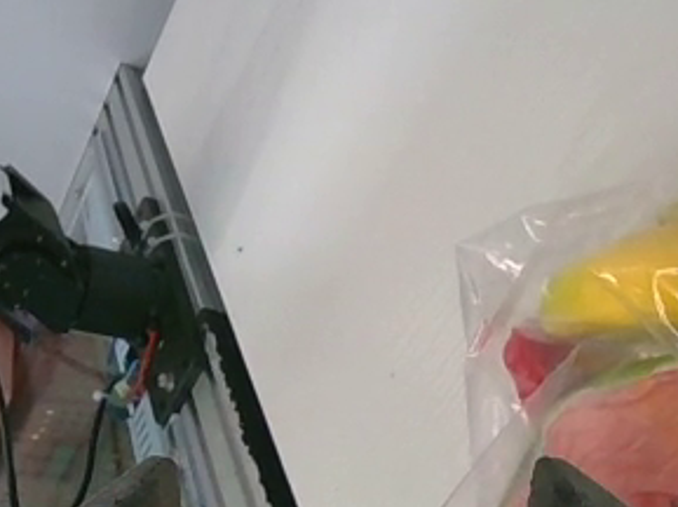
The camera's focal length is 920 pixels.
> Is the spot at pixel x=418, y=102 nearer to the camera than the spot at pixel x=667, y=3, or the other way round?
The spot at pixel x=667, y=3
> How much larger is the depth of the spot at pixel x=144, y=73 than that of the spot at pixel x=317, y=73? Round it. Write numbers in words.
Twenty-seven centimetres
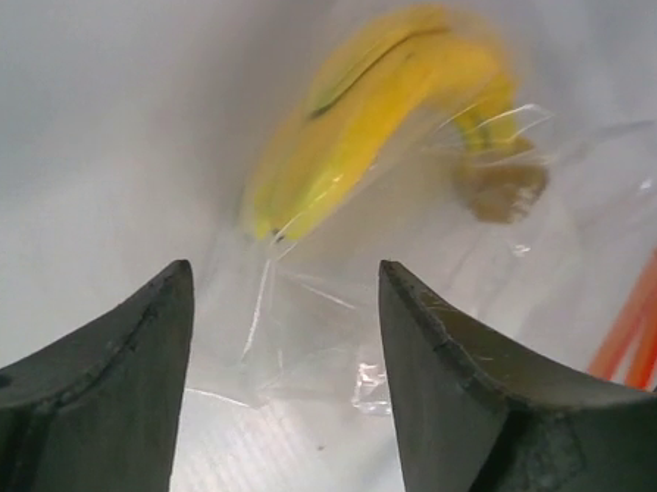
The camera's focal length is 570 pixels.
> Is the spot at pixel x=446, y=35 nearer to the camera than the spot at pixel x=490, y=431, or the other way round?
The spot at pixel x=490, y=431
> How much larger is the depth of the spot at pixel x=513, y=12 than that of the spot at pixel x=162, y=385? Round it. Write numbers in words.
Twenty-seven centimetres
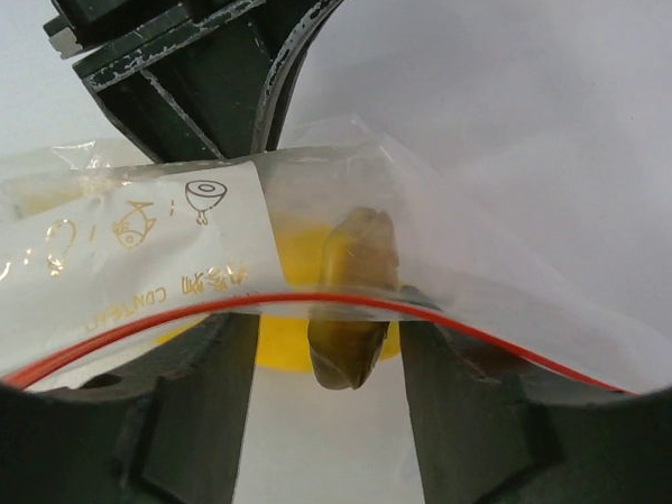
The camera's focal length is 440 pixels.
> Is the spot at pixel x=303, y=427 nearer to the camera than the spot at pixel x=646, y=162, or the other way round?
The spot at pixel x=303, y=427
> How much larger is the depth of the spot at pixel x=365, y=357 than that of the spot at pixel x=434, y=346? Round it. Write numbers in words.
Four centimetres
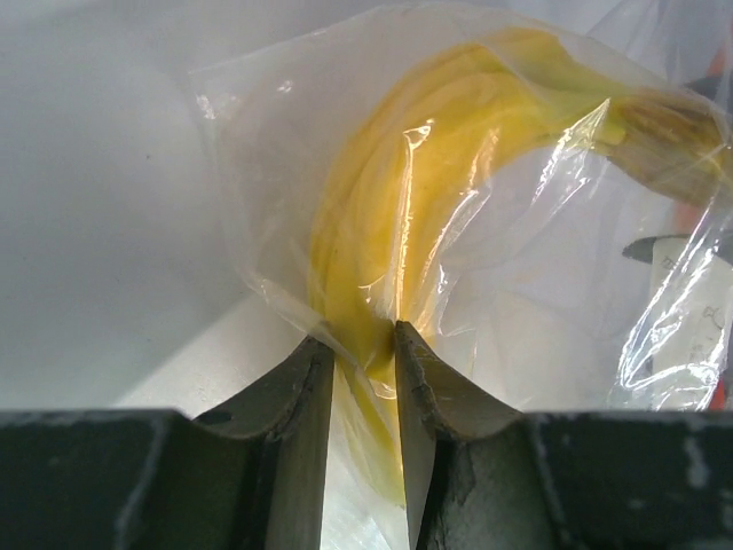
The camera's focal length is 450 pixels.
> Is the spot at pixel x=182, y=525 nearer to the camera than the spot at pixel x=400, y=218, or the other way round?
The spot at pixel x=182, y=525
